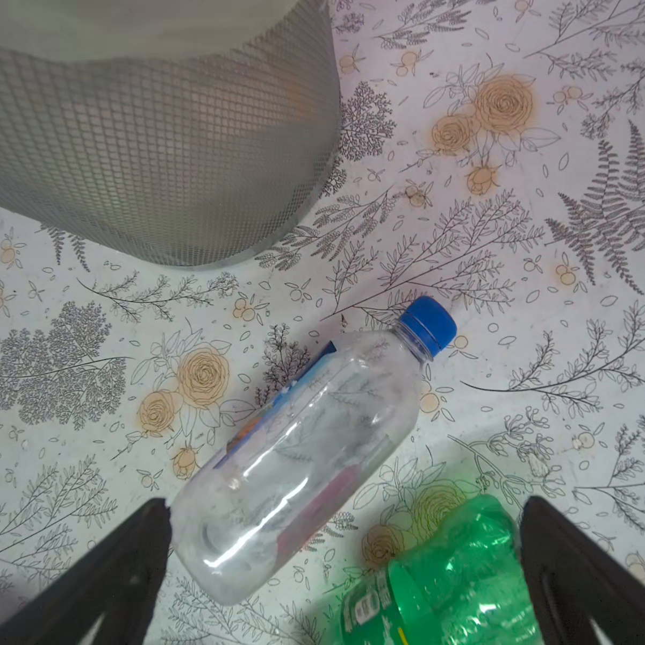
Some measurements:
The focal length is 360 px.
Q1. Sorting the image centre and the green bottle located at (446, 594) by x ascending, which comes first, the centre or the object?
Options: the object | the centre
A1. the centre

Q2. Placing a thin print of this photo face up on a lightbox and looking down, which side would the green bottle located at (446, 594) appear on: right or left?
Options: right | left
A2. right

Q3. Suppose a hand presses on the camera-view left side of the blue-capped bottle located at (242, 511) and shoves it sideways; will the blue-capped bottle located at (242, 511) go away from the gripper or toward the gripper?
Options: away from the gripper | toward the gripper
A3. toward the gripper

